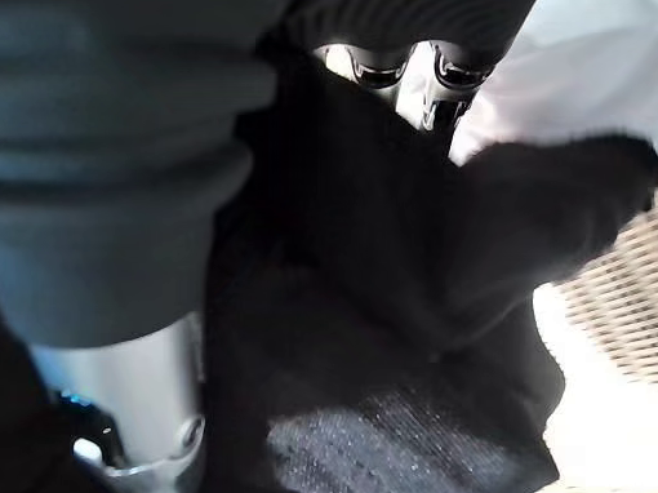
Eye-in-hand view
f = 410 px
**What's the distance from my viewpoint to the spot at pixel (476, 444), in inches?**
about 3.3 inches

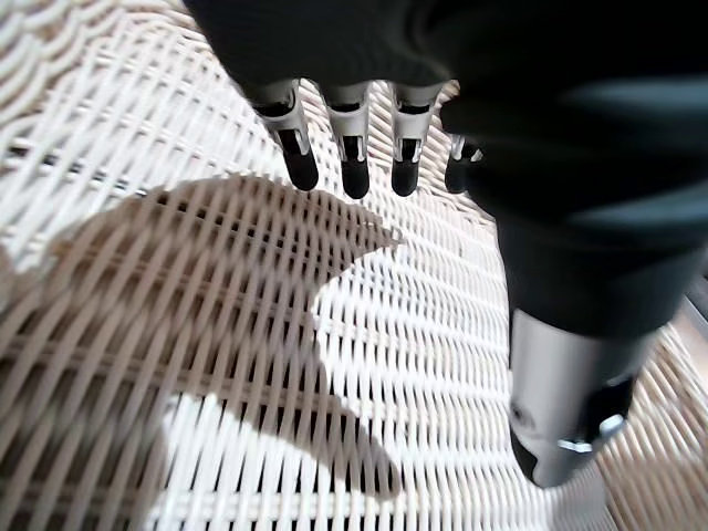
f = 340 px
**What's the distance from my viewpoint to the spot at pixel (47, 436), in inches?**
about 3.1 inches

